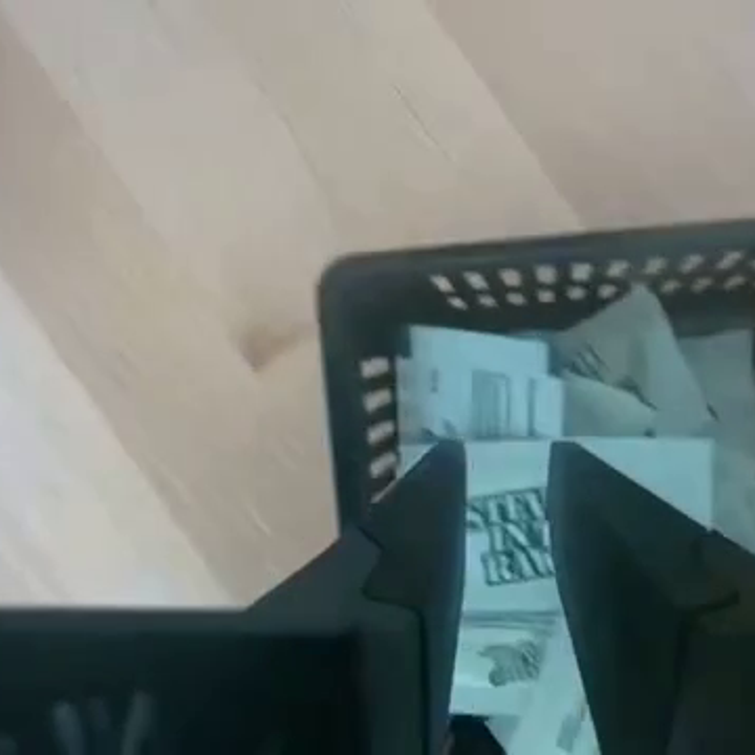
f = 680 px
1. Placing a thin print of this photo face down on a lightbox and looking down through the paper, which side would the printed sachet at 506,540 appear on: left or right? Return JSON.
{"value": "left"}
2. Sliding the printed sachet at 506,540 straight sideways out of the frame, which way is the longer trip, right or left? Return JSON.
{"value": "left"}
